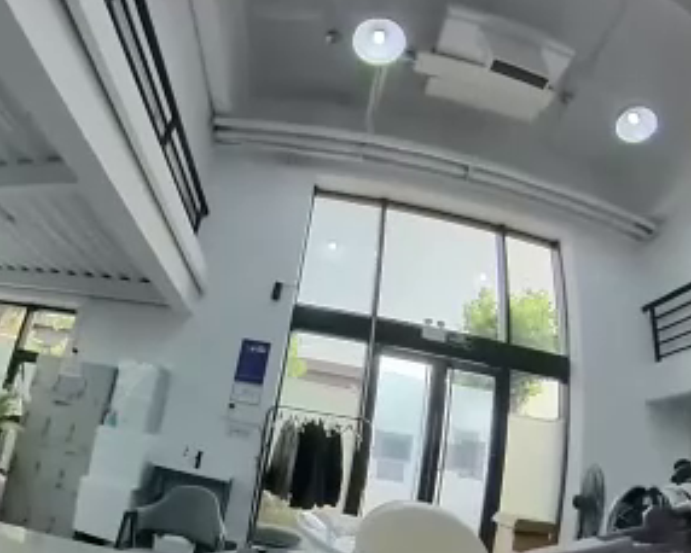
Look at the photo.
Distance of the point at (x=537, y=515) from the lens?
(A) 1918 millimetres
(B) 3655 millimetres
(B) 3655 millimetres
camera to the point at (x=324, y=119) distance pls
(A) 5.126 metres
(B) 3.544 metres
(A) 5.126 metres
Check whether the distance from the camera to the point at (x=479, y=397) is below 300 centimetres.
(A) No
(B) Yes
(A) No
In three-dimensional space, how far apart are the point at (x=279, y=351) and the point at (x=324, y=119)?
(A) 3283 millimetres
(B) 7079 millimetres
(A) 3283 millimetres
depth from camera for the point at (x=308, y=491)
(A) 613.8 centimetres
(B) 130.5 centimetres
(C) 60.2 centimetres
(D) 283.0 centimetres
(D) 283.0 centimetres
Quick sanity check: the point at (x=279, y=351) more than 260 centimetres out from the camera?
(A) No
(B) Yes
(B) Yes
